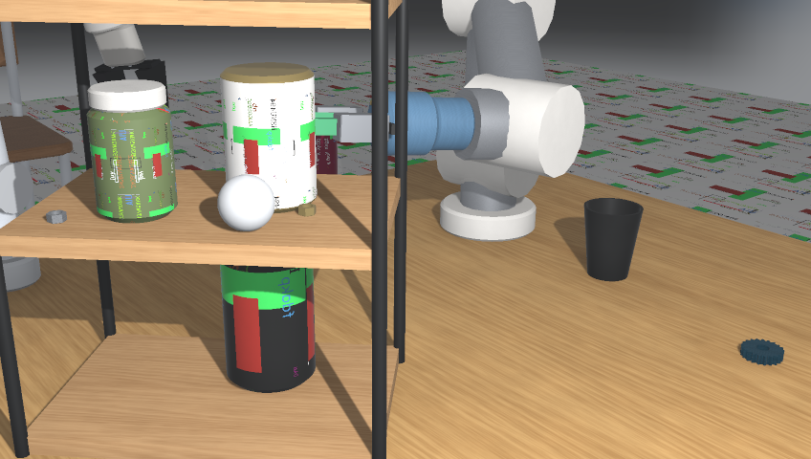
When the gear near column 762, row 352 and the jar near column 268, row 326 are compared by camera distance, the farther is the gear.
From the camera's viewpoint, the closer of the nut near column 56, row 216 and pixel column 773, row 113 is the nut near column 56, row 216.
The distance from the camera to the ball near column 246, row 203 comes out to 66.2 cm.
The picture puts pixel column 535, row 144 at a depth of 95.3 cm.
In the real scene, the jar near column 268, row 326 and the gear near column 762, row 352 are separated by 48.8 cm, point to point.
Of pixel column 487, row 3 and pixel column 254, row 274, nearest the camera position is pixel column 254, row 274.
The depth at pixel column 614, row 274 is 108.7 cm.
